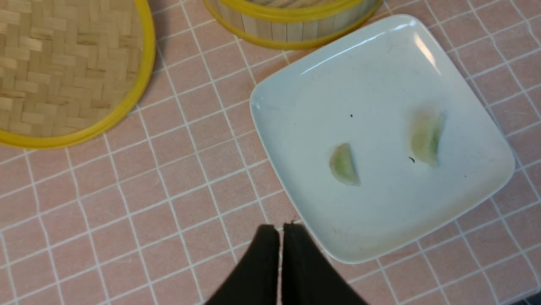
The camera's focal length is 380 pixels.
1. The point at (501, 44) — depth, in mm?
Close to 461 mm.
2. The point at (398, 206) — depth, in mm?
Close to 418 mm.
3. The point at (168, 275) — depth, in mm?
Close to 417 mm.
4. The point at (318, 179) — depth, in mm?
Close to 428 mm.
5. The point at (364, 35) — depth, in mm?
Close to 456 mm.
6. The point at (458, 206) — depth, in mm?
Close to 413 mm.
